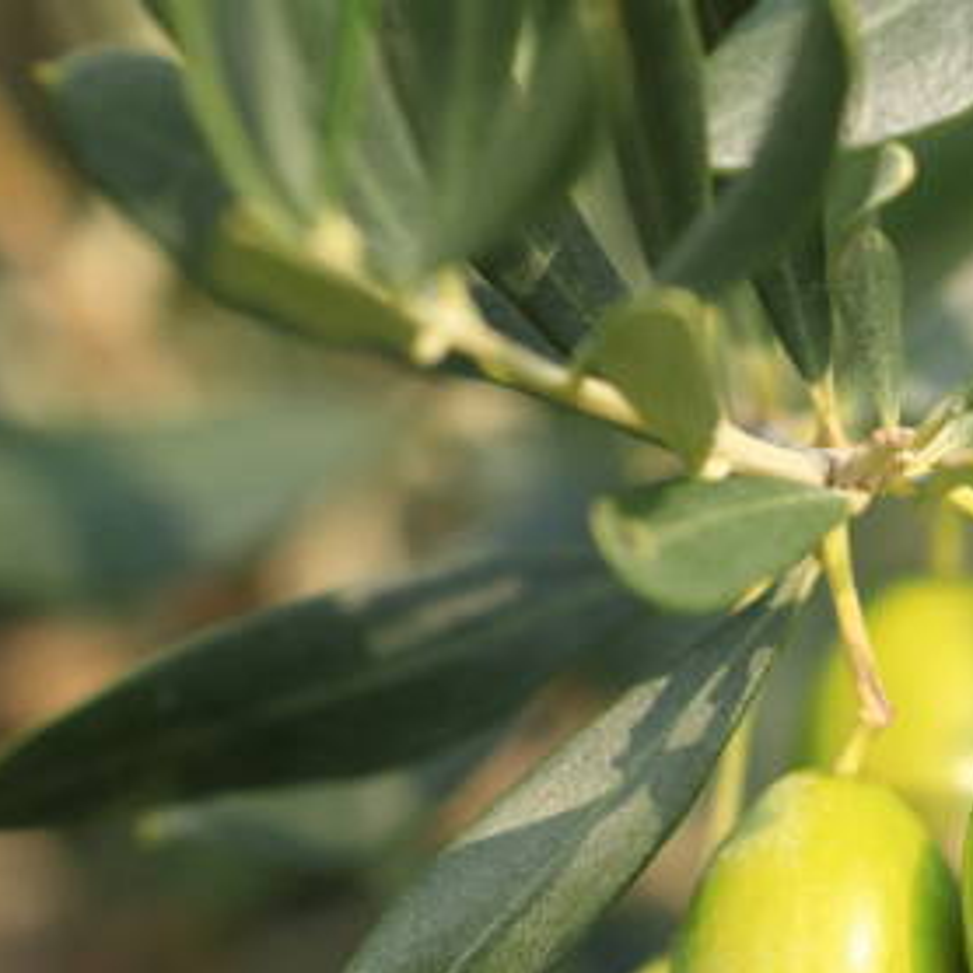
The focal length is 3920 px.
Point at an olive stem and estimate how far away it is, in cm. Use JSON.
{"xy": [600, 393], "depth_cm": 17.0}
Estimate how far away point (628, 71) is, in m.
0.166
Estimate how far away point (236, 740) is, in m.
0.203
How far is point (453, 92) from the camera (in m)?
0.159
